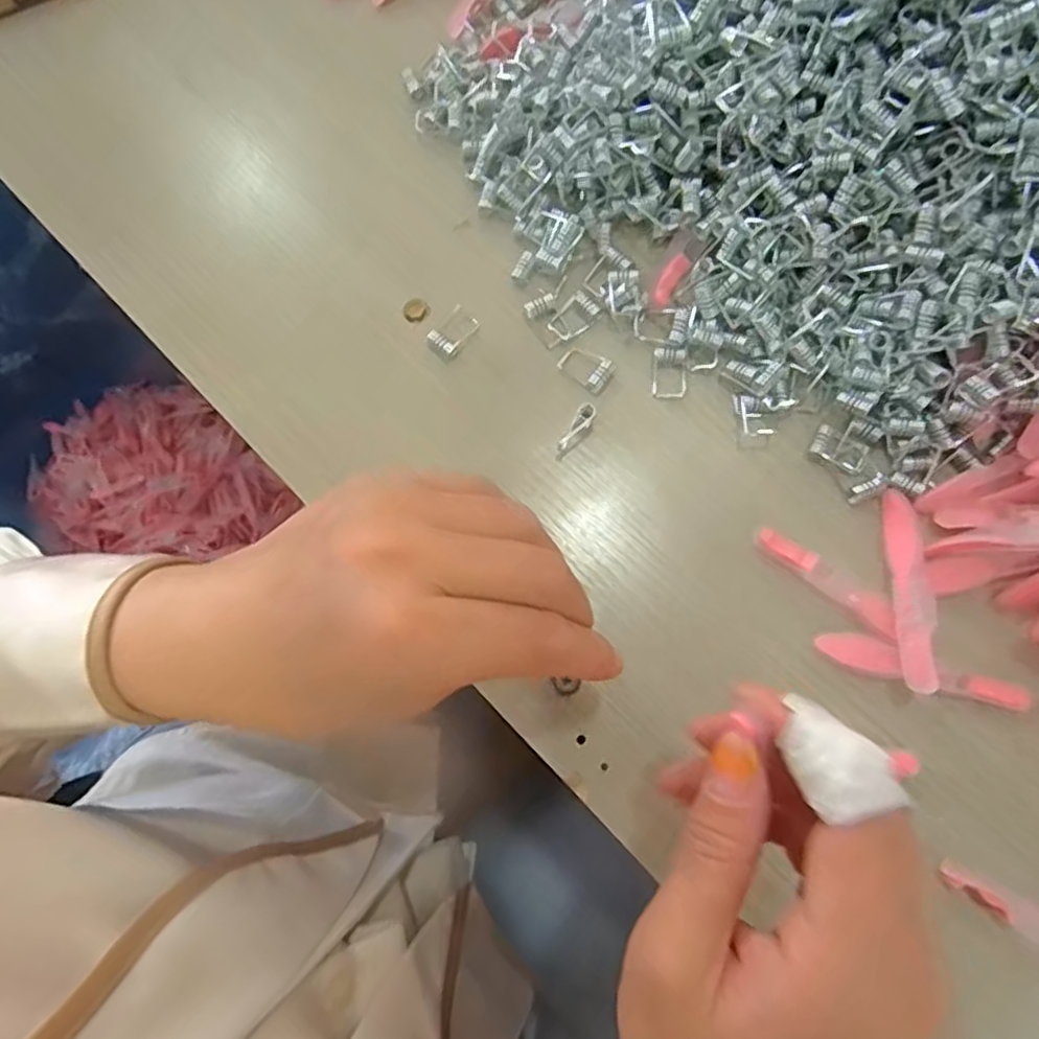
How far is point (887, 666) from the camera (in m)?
0.267
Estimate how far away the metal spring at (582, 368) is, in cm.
30.5
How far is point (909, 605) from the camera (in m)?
0.269
